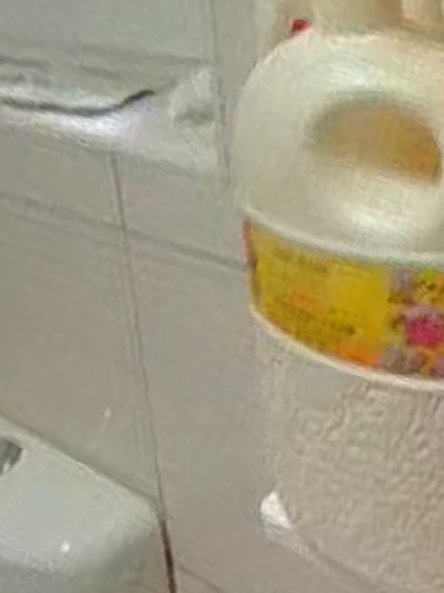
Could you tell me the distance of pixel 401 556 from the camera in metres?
0.46

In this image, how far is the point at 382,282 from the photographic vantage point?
0.40 metres

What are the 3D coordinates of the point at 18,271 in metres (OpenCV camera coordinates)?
(-0.204, -0.024, 1.053)

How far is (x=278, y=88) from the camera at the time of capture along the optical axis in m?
0.42

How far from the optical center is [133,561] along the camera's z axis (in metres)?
1.11

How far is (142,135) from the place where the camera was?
0.70 m

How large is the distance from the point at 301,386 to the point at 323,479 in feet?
0.16

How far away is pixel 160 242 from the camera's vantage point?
739 millimetres

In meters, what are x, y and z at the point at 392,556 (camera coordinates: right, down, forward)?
(0.079, 0.120, 0.465)

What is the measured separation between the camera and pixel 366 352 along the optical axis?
1.372ft

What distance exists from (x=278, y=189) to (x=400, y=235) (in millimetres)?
62

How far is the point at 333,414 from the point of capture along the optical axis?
44.9cm

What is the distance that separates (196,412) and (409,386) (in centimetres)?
39.2

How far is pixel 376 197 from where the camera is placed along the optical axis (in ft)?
1.28

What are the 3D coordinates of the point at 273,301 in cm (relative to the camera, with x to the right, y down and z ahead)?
(2.3, 0.3, 45.4)
